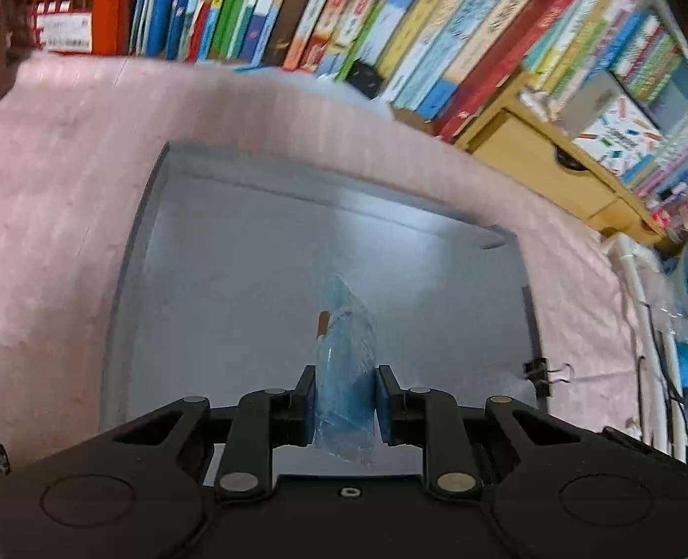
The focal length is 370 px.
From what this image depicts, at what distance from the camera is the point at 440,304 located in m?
0.283

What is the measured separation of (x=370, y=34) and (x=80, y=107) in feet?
0.932

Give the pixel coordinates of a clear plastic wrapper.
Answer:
(345,365)

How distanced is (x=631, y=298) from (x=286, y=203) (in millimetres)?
508

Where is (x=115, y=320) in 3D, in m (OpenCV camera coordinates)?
(-0.114, 0.020, 0.160)

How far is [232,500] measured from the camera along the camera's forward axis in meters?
0.054

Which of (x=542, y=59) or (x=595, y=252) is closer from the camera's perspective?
(x=542, y=59)

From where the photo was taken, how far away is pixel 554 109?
365 mm

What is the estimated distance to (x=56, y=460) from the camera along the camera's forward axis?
2.03 inches

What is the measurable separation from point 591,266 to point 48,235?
58.8cm

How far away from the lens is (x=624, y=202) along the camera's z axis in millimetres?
426

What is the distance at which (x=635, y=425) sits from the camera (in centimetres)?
34.3

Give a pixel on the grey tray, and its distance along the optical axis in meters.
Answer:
(233, 250), 0.233 meters

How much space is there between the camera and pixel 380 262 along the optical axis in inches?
10.83

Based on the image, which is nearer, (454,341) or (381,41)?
(454,341)

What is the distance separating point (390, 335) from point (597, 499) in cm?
21.1

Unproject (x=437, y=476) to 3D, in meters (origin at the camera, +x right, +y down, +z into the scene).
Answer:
(0.017, 0.036, 0.060)

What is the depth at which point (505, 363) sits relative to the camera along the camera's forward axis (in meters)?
0.288

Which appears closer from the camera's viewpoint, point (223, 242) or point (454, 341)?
point (223, 242)
